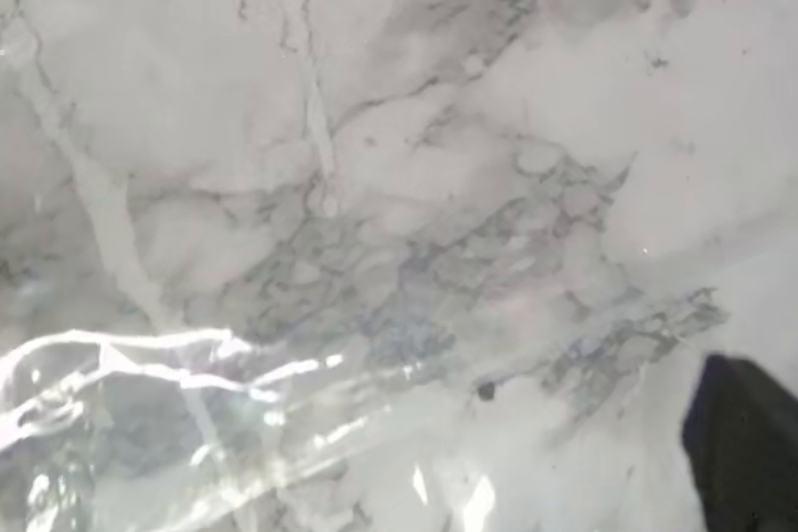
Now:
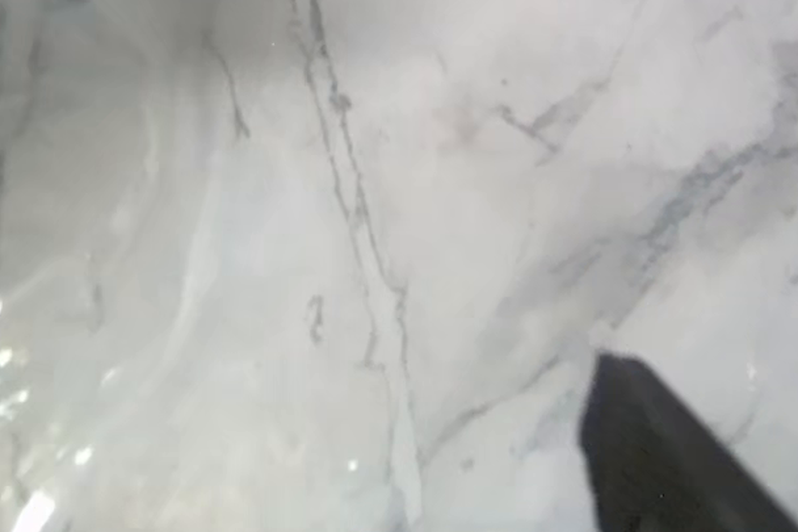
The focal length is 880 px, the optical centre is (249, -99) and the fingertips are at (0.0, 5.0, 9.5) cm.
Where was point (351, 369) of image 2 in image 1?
[271, 46]
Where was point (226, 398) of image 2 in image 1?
[180, 44]
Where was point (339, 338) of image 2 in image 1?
[259, 21]
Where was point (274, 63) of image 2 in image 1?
out of view
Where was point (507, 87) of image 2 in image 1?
out of view
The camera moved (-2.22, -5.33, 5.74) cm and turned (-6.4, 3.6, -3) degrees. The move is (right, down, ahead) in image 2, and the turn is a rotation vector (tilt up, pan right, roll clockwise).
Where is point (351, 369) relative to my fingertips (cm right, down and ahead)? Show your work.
In image 1: (271, 46)
Lens distortion: small
Corrected for the turn = (271, 46) rotated by (6.4, -3.6, 3) degrees = (211, -54)
Disparity in y = -54 - 369 = -423 px
Pixels from centre = -54 - (-99) = 45 px
Depth = (focal length * move down - pixels from centre * move ahead) / disparity = (880 * (-5.33) - 45 * 5.74) / (-423) = (-4690.4 - 258.3) / (-423) = -4948.7 / (-423) = 11.7 cm
Right of the camera ≈ 1.3 cm
Down from the camera ≈ 5.8 cm
From the fingertips = (right, down, depth) - fingertips = (1.3, 5.8, 11.7) - (0.0, 5.0, 9.5) = (1.3, 0.8, 2.2) cm
Is that point where the fingertips would close? no
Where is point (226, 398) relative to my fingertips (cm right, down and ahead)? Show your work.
In image 1: (180, 44)
Lens distortion: small
Corrected for the turn = (180, 44) rotated by (6.4, -3.6, 3) degrees = (120, -60)
Disparity in y = -60 - 398 = -458 px
Pixels from centre = -60 - (-99) = 39 px
Depth = (focal length * move down - pixels from centre * move ahead) / disparity = (880 * (-5.33) - 39 * 5.74) / (-458) = (-4690.4 - 223.86) / (-458) = -4914.26 / (-458) = 10.7 cm
Right of the camera ≈ -0.3 cm
Down from the camera ≈ 5.7 cm
From the fingertips = (right, down, depth) - fingertips = (-0.3, 5.7, 10.7) - (0.0, 5.0, 9.5) = (-0.3, 0.7, 1.2) cm
Is that point where the fingertips would close? maybe
